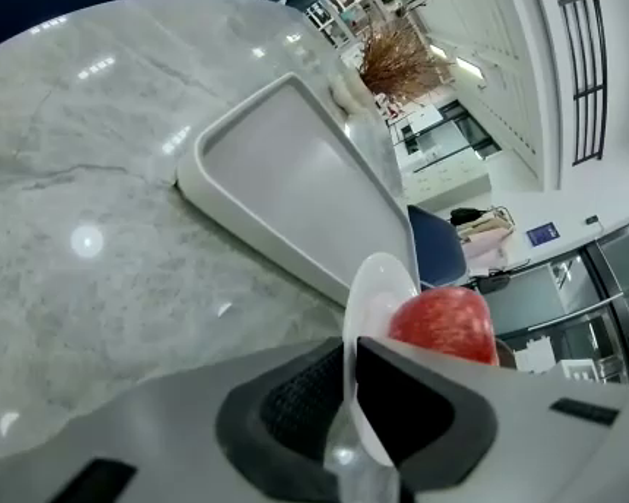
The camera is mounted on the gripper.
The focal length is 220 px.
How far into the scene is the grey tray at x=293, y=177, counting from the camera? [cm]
About 23.0 cm
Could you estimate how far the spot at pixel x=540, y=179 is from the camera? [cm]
About 224.3 cm
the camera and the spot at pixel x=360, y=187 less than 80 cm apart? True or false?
True
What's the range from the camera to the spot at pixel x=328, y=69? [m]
About 0.501 m
